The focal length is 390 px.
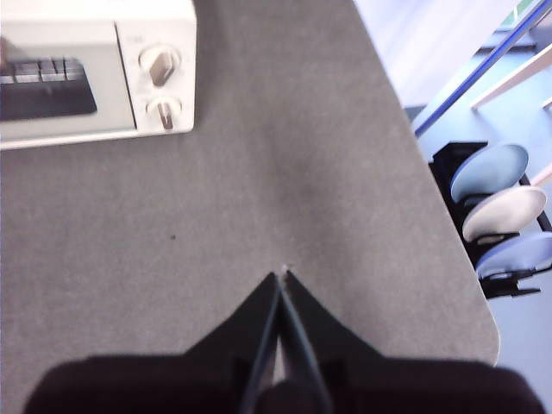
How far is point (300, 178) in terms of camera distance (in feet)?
1.703

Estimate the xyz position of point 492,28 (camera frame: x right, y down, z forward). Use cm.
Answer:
(64.4, -54.5, 120.1)

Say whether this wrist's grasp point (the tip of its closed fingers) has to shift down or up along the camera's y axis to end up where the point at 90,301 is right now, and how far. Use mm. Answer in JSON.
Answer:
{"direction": "down", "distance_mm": 73}

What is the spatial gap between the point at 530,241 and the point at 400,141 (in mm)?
473

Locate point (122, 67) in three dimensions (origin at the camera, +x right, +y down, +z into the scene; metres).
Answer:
(-0.144, -0.125, 0.352)

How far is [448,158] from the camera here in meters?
1.038

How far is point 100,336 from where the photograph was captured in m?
0.394

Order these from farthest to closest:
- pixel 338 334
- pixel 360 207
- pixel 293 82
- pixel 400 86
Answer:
pixel 400 86 → pixel 293 82 → pixel 360 207 → pixel 338 334

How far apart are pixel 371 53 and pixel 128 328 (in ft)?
1.763

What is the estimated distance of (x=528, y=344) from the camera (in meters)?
1.455

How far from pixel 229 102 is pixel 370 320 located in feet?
1.114

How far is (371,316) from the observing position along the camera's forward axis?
0.472 m

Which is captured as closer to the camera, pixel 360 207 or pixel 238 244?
pixel 238 244

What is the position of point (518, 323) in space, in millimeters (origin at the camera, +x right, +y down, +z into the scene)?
(891, 447, 1475)

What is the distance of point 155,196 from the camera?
461mm

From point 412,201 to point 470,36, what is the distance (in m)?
0.928

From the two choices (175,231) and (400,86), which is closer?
(175,231)

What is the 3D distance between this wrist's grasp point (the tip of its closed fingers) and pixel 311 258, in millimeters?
352

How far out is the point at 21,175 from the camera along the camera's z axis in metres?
0.431

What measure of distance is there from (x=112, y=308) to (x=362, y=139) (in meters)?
0.392

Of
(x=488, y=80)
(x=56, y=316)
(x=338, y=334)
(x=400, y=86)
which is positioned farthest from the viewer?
(x=488, y=80)

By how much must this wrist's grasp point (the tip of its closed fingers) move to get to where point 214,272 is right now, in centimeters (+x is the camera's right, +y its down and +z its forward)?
(-7.8, 5.0, 31.2)

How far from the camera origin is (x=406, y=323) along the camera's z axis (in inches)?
18.93

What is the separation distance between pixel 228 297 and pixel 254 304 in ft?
1.147

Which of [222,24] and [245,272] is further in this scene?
[222,24]

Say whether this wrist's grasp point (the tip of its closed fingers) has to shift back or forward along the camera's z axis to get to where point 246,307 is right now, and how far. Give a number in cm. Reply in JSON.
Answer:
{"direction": "back", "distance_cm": 3.3}

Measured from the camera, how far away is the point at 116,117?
0.420 m
